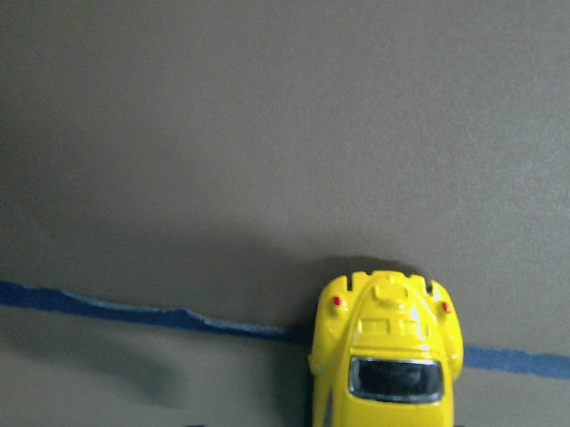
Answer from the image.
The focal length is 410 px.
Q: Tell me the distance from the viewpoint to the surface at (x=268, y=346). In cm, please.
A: Close to 15.2 centimetres.
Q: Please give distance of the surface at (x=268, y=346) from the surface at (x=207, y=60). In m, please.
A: I'd say 0.101 metres.
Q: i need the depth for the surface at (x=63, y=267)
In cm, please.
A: Roughly 14.6 centimetres.
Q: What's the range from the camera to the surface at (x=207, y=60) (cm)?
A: Its depth is about 12.2 centimetres.
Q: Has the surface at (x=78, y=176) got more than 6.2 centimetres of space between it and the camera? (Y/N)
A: Y
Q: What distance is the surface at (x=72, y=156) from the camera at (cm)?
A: The surface at (x=72, y=156) sits about 13.3 centimetres away.
